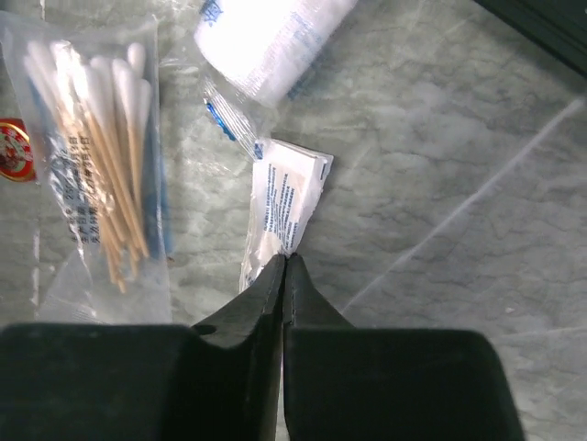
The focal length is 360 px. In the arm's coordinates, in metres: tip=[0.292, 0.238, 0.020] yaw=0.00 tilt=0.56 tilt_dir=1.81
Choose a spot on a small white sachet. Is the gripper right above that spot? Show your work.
Small white sachet: at (280, 207)
Where the gripper would land: (289, 258)
Error right in the picture: about -0.001 m
Error up in the picture: about 0.025 m
Picture right, in the arm's axes = (cos(yaw), sin(yaw)) = (cos(0.00), sin(0.00)) = (1.000, 0.000)
Picture up, in the arm's axes = (-sin(yaw), cos(yaw)) = (0.000, 1.000)
Move = error right * picture right + error up * picture up = -0.001 * (1.000, 0.000) + 0.025 * (0.000, 1.000) = (-0.001, 0.025) m
Goal = tip + move = (0.292, 0.238) + (-0.001, 0.025) = (0.291, 0.263) m
Length of the move = sqrt((-0.001)^2 + 0.025^2) = 0.025 m
Lined up (within 0.02 m)? 0.025 >= 0.02, so no
